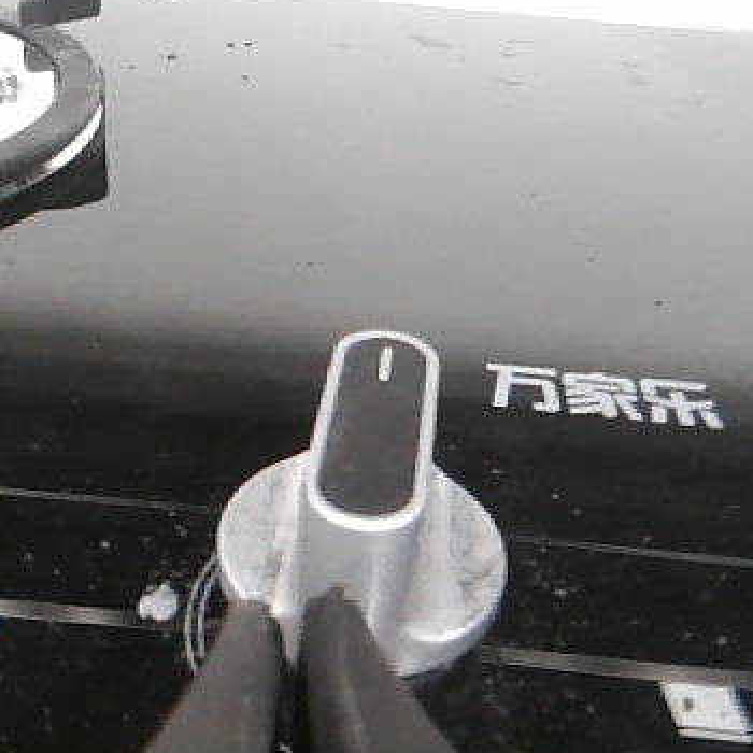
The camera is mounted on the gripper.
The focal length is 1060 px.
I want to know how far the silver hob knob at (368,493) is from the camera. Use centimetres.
13.1 centimeters
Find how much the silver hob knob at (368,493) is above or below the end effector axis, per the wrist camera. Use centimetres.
up 1.2 centimeters
